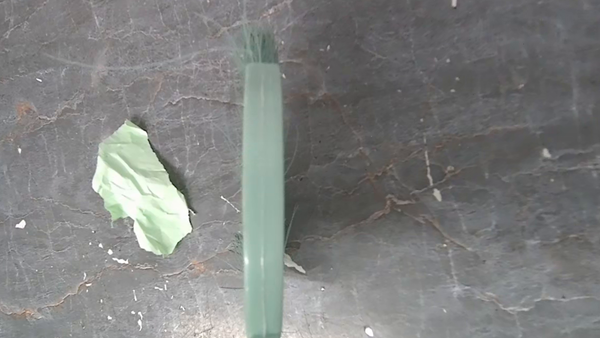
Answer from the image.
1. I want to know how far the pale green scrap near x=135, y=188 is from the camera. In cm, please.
22.2 centimetres
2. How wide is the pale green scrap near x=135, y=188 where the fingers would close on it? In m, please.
0.047 metres
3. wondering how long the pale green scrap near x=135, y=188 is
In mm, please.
79 millimetres
